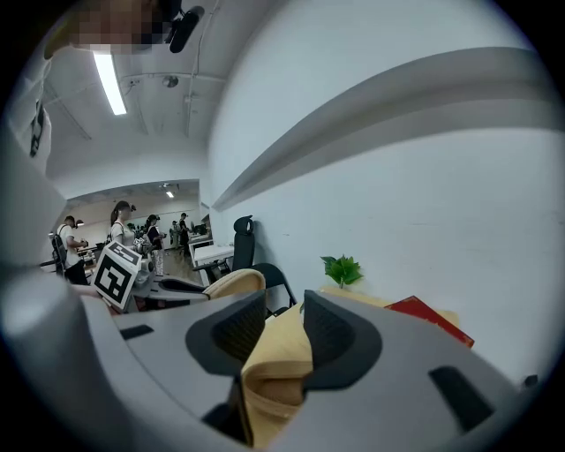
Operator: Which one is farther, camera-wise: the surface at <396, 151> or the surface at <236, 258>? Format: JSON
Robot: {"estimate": "surface at <236, 258>"}
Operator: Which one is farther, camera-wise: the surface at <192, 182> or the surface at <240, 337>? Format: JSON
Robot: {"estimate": "surface at <192, 182>"}
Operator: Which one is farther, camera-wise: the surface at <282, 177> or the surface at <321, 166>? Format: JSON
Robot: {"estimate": "surface at <282, 177>"}
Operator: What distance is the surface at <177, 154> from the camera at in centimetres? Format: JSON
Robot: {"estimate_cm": 226.0}
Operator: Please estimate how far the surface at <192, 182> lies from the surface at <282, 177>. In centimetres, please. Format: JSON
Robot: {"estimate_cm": 287.6}
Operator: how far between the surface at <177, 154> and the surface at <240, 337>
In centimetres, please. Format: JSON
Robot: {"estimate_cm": 355.7}
